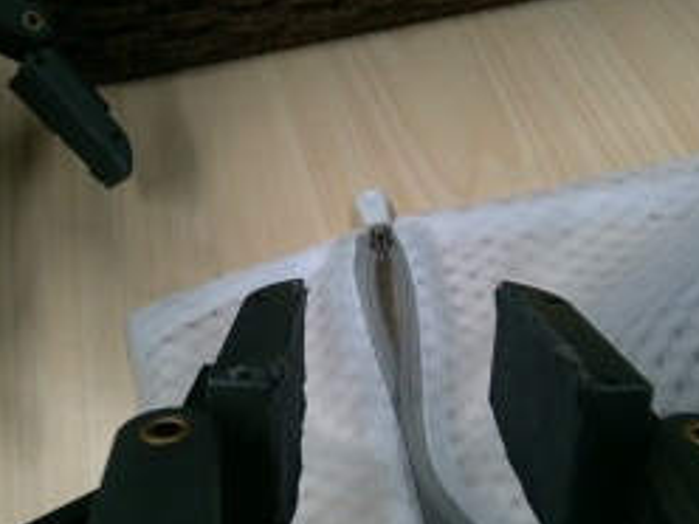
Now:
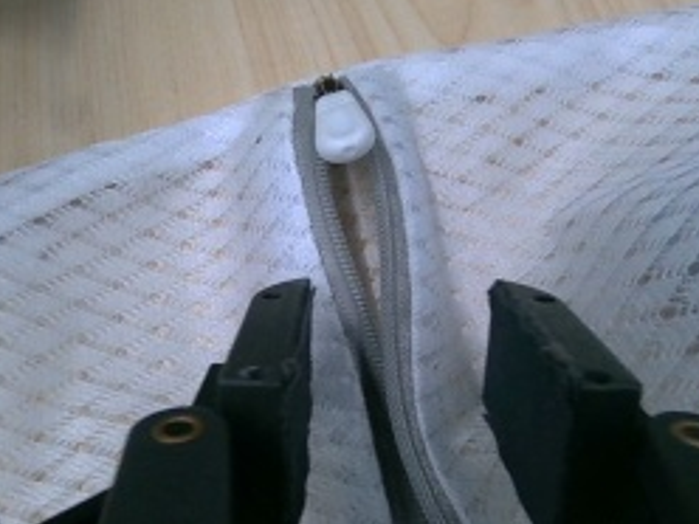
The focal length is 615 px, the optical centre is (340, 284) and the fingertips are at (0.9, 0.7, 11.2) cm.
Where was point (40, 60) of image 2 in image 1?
[179, 216]
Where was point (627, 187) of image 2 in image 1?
[590, 305]
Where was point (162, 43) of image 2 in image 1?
[261, 201]
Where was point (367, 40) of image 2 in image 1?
[404, 195]
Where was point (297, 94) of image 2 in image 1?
[358, 240]
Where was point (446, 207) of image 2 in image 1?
[464, 317]
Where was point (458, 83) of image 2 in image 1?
[470, 232]
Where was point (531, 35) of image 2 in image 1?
[520, 197]
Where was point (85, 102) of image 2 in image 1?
[212, 245]
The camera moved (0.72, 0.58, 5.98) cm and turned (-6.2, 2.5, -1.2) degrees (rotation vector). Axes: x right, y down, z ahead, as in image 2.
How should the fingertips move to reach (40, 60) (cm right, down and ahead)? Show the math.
Match in image 1: (179, 216)
Lens distortion: small
Without the rotation = (179, 216) rotated by (6.2, -2.5, 1.2) degrees = (149, 142)
Shift in x = 149 - 40 = 109 px
Pixels from centre = 149 - 340 = -191 px
Depth = (focal length * move right - pixels from centre * move ahead) / shift = (615 * 0.72 - (-191) * 5.98) / 109 = (442.8 - (-1142.18)) / 109 = 1584.98 / 109 = 14.5 cm
Right of the camera = (x - centre x) * depth / focal length = (40 - 340) * 14.5 / 615 = -7.1 cm
Down from the camera = (y - centre y) * depth / focal length = (60 - 284) * 14.5 / 615 = -5.3 cm
From the fingertips = (right, down, depth) - fingertips = (-7.1, -5.3, 14.5) - (0.9, 0.7, 11.2) = (-8.0, -6.0, 3.3) cm
Is that point where the fingertips would close? no
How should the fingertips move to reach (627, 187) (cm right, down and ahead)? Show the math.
Match in image 1: (590, 305)
Lens distortion: small
Without the rotation = (590, 305) rotated by (6.2, -2.5, 1.2) degrees = (560, 243)
Shift in x = 560 - 627 = -67 px
Pixels from centre = 560 - 340 = 220 px
Depth = (focal length * move right - pixels from centre * move ahead) / shift = (615 * 0.72 - 220 * 5.98) / (-67) = (442.8 - 1315.6) / (-67) = -872.8 / (-67) = 13.0 cm
Right of the camera = (x - centre x) * depth / focal length = (627 - 340) * 13.0 / 615 = 6.1 cm
Down from the camera = (y - centre y) * depth / focal length = (187 - 284) * 13.0 / 615 = -2.1 cm
From the fingertips = (right, down, depth) - fingertips = (6.1, -2.1, 13.0) - (0.9, 0.7, 11.2) = (5.2, -2.8, 1.8) cm
Is that point where the fingertips would close? no
